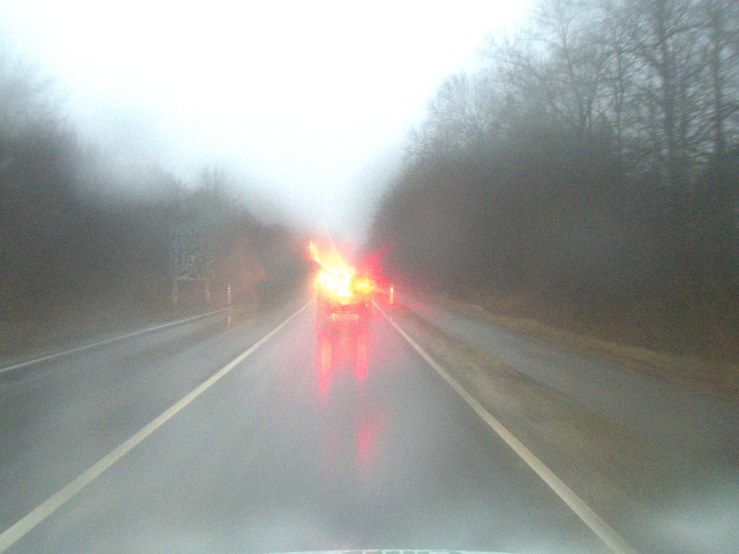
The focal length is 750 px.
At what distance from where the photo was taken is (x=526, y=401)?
947 cm

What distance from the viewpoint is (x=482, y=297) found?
51682 millimetres

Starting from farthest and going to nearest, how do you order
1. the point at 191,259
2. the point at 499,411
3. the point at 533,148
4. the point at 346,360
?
the point at 191,259 > the point at 533,148 > the point at 346,360 > the point at 499,411

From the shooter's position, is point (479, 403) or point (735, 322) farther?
point (735, 322)

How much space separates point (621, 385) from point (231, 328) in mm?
30285

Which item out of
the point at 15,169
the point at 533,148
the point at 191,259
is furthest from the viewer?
the point at 191,259

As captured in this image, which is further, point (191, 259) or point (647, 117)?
point (191, 259)

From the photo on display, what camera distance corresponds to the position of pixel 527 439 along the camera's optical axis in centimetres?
697

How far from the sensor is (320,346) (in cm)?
2273

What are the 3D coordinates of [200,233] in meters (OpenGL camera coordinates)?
(-9.17, 2.26, -40.77)

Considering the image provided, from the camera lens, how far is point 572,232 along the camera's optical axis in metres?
31.5

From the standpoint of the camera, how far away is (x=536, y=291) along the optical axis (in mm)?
39086

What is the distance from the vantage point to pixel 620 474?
20.1 ft

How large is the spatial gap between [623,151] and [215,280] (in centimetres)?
2372

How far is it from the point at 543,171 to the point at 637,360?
23.8 m

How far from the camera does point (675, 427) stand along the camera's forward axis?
7656mm

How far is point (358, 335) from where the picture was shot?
22885mm

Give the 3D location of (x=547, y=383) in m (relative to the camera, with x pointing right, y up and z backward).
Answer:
(2.48, -1.42, -10.58)

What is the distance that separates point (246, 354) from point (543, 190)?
25.4 metres

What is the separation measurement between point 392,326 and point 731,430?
15394 mm

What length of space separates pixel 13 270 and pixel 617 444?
101ft

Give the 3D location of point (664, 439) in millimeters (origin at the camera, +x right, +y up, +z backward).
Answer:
(2801, -1477, -7199)

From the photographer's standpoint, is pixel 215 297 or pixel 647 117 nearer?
pixel 647 117
